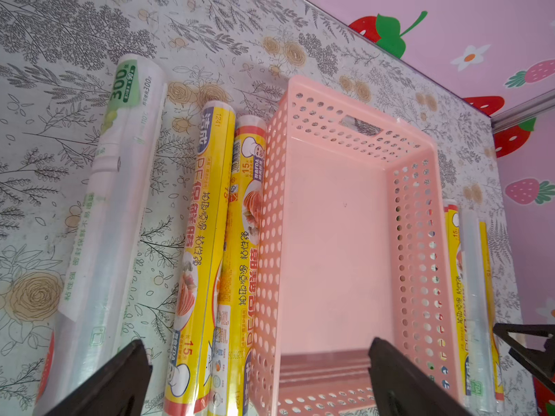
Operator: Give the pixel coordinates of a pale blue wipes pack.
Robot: I don't see a pale blue wipes pack.
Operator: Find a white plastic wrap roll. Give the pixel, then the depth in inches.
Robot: 110,201, 7.3 in
